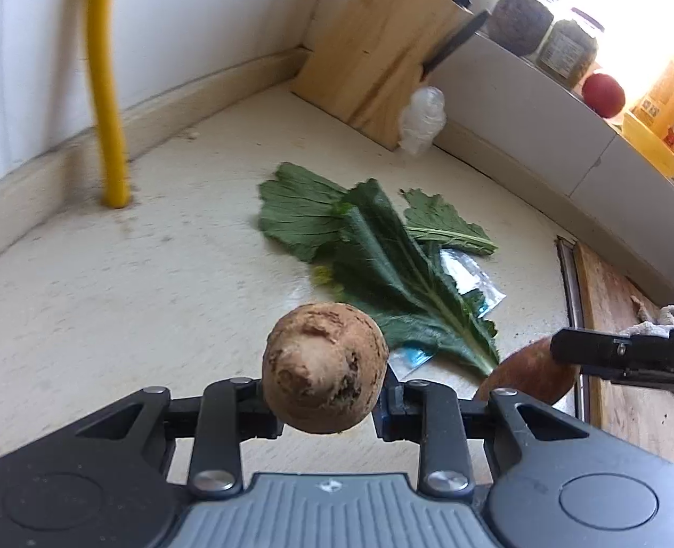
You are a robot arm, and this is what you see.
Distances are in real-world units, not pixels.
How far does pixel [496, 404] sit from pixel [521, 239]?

40.0 centimetres

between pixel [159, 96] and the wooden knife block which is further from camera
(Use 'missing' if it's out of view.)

the wooden knife block

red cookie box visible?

no

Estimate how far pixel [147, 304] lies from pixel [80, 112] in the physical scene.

14.3 centimetres

